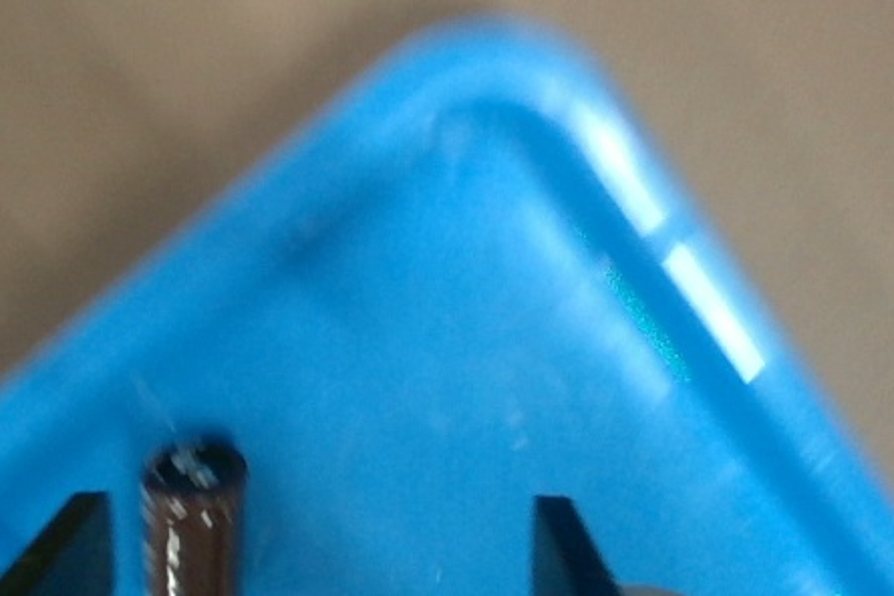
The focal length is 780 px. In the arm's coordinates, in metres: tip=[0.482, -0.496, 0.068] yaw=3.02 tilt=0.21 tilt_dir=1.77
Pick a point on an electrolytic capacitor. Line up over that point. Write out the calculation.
Electrolytic capacitor: pixel (192, 484)
Going straight down, the gripper lands at: (319, 409)
Gap right in the picture ≈ -0.034 m
Gap up in the picture ≈ -0.011 m
Picture right, in the arm's axes = (cos(yaw), sin(yaw)) = (cos(3.02), sin(3.02)) = (-0.993, 0.121)
Picture up, in the arm's axes = (-sin(yaw), cos(yaw)) = (-0.121, -0.993)
Move = gap right · picture right + gap up · picture up = -0.034 · (-0.993, 0.121) + (-0.011) · (-0.121, -0.993) = (0.035, 0.007) m
Target = tip + move = (0.482, -0.496) + (0.035, 0.007) = (0.517, -0.489) m
Length of the move = √(0.035² + 0.007²) = 0.036 m
Lined up already (within 0.02 m)? 0.036 ≥ 0.02, so no
